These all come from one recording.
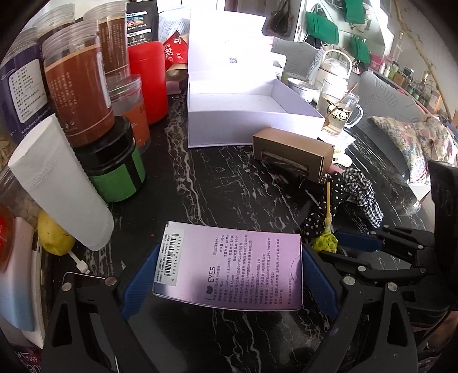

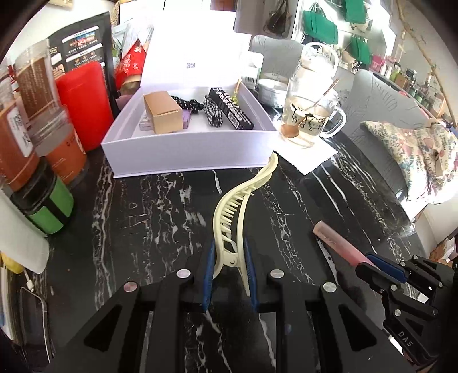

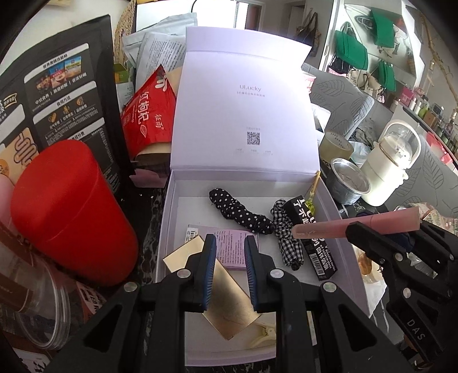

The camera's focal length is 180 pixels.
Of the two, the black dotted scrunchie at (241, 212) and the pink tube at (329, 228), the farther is the black dotted scrunchie.
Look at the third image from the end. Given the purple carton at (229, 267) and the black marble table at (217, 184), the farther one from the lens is the black marble table.
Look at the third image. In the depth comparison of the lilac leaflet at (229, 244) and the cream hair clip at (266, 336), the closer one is the cream hair clip.
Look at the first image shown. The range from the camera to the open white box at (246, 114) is 22 cm.
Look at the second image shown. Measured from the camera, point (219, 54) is 32 cm away.
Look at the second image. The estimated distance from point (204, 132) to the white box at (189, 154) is 4 cm.
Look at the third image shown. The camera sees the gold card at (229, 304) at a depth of 14 cm.
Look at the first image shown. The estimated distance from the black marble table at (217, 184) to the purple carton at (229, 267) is 13 cm.
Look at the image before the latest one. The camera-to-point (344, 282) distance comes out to 15 cm.
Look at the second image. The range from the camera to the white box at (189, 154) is 21 cm.
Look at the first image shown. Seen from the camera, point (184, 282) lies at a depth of 9 cm.
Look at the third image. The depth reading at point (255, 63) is 24 cm.
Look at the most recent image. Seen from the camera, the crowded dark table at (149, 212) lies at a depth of 24 cm.
